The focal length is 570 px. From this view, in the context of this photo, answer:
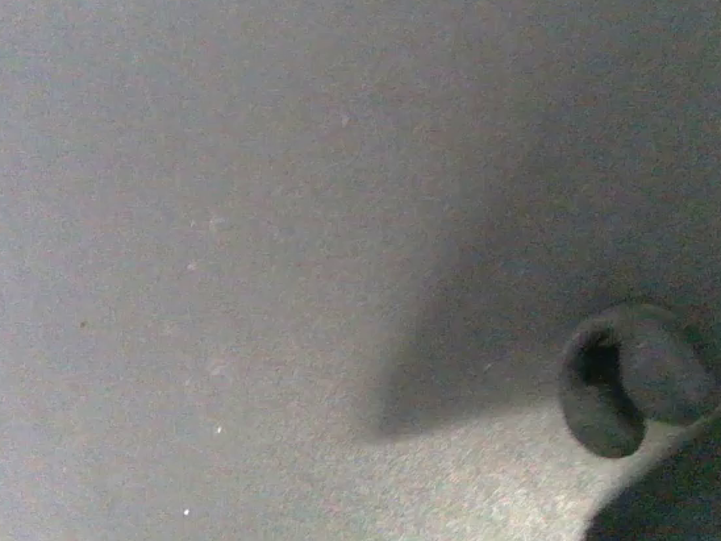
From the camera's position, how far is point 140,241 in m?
0.168

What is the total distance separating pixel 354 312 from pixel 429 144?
0.041 metres

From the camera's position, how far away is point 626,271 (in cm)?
9.4

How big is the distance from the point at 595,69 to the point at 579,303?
0.133 ft

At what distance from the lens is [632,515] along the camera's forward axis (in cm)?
9.9

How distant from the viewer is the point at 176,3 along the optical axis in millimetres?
145

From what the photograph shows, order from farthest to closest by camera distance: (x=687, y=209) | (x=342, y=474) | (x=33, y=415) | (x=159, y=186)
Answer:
(x=33, y=415) > (x=159, y=186) > (x=342, y=474) > (x=687, y=209)

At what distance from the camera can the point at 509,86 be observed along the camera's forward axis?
0.330 feet

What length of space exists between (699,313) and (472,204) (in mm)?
44

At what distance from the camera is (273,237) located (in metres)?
0.138

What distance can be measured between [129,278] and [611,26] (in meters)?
0.143

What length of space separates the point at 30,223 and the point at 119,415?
7.1cm

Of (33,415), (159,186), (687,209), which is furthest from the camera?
(33,415)

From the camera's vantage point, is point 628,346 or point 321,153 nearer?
point 628,346

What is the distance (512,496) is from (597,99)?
0.255 feet

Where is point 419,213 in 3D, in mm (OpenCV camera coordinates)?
(12, -11, 115)

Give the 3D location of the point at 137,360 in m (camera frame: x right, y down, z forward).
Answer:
(-0.066, 0.027, 0.177)

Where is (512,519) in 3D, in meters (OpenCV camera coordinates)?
(0.031, 0.050, 0.113)

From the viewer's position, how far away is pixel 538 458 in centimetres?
10.8

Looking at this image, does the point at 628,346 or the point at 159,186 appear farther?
the point at 159,186

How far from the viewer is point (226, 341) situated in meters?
0.153

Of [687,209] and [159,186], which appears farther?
[159,186]

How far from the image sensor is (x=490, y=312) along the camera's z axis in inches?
4.31
